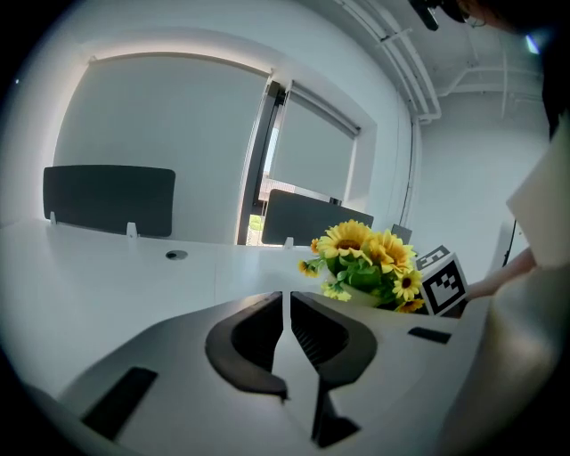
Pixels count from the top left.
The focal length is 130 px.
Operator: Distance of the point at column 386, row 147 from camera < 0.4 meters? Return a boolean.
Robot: False
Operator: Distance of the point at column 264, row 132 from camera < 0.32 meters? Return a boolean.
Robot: False
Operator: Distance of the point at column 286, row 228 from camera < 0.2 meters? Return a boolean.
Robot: False
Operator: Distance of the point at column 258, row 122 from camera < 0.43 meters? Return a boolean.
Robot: False
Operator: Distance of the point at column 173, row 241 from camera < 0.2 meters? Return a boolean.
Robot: False
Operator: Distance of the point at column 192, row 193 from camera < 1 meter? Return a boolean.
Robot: True
